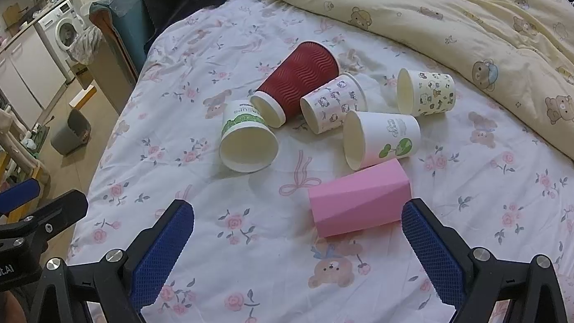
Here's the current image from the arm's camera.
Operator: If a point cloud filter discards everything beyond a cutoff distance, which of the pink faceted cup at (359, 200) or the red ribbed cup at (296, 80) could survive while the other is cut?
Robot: the pink faceted cup
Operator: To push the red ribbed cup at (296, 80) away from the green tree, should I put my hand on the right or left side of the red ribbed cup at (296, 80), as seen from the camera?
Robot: right
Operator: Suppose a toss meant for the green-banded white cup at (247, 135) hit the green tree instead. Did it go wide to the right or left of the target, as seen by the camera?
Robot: right
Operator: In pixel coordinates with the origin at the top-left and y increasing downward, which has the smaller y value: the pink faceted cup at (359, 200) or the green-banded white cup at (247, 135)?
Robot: the green-banded white cup
